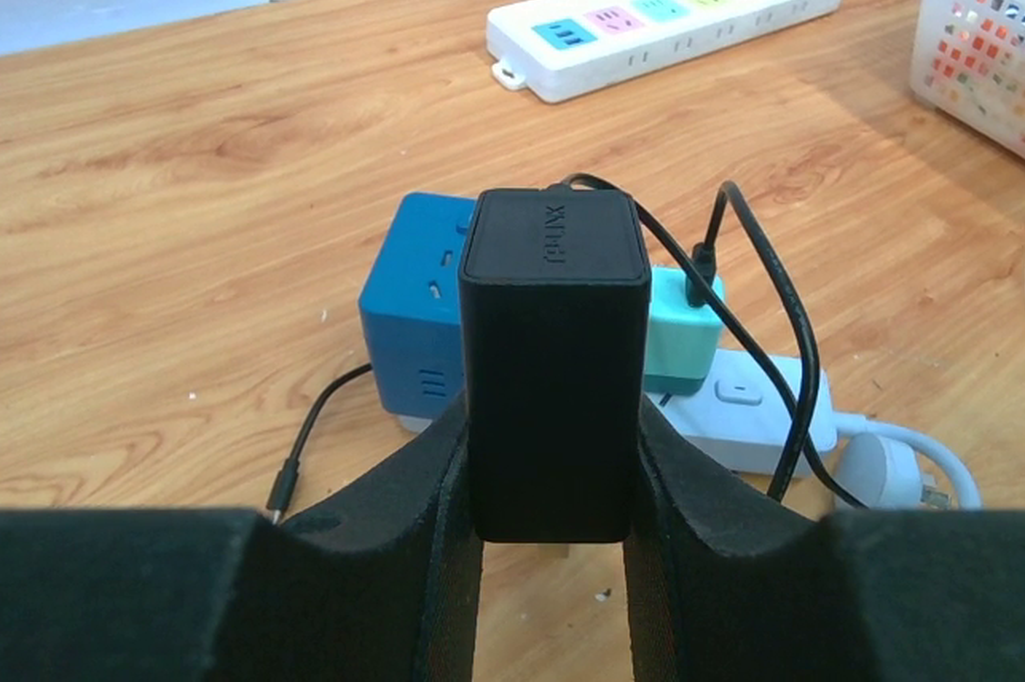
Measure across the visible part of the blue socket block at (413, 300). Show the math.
Actual size: about 8.1 cm
Edges: (406, 415), (420, 193)
Apparent size = sqrt((420 - 406)^2 + (415 - 193)^2) = 222 px
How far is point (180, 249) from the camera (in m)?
0.336
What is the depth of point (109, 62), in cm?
43.1
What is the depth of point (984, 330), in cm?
35.2
